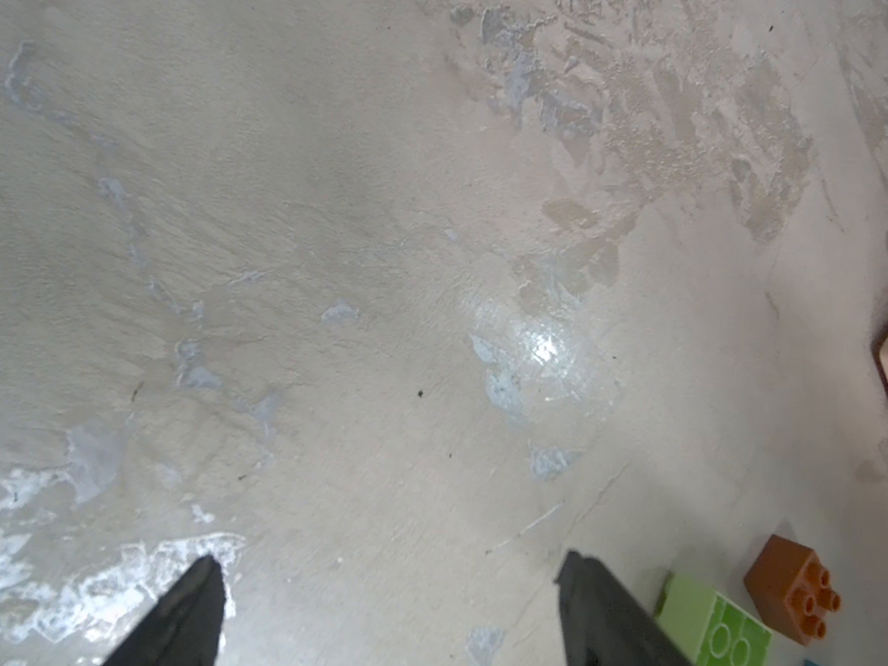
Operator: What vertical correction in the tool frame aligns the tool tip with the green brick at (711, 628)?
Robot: down 12.4 cm
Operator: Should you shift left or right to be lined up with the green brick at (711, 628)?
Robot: right
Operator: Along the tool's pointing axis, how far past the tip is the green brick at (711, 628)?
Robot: 6.8 cm
